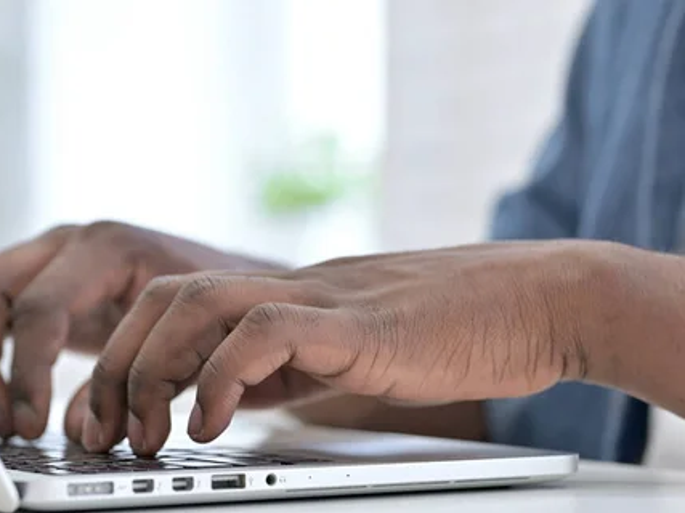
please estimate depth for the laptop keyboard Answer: It's 77.1 cm away.
